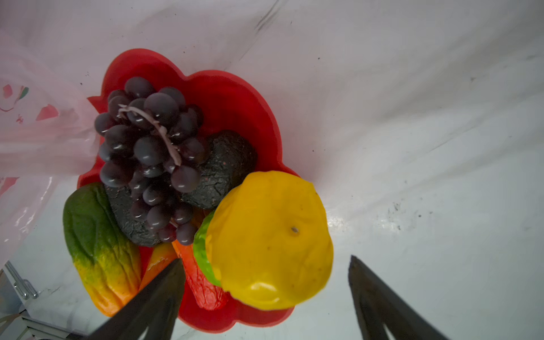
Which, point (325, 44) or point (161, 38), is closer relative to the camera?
point (325, 44)

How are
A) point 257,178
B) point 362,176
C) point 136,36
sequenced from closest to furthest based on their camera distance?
point 257,178
point 362,176
point 136,36

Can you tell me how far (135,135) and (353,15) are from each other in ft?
0.56

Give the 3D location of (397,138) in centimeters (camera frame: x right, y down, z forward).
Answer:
(10.3, -1.8, 14.9)

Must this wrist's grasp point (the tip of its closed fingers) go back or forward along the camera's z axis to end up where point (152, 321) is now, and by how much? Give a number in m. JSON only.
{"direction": "back", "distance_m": 0.023}

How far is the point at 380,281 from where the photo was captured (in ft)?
0.25

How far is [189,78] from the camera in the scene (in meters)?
0.13

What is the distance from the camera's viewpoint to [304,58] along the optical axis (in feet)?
0.50

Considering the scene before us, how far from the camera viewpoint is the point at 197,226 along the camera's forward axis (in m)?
0.18

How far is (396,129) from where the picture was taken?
14.8 cm

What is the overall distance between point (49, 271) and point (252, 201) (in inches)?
21.99

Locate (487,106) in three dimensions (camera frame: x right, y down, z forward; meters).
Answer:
(0.150, -0.036, 0.129)

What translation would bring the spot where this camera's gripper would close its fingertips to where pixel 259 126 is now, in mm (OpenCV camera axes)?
(-5, -76, 46)

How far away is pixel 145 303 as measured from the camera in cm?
6.7

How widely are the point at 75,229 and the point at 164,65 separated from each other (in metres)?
0.17

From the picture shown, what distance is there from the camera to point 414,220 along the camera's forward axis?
6.38 inches

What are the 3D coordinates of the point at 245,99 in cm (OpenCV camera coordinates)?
(-1.4, -4.1, 13.2)

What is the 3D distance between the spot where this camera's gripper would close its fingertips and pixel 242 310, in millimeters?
127

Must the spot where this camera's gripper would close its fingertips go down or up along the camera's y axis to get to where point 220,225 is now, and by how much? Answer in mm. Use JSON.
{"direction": "up", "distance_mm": 19}

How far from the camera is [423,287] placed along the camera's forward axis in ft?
0.58

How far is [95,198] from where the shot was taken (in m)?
0.19

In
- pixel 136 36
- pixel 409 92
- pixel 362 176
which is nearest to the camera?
pixel 409 92

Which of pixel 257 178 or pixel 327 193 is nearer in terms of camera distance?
pixel 257 178

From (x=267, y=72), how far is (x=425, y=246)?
0.646ft

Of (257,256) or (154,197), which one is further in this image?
(154,197)

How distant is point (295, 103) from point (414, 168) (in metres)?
0.11

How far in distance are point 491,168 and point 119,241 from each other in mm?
321
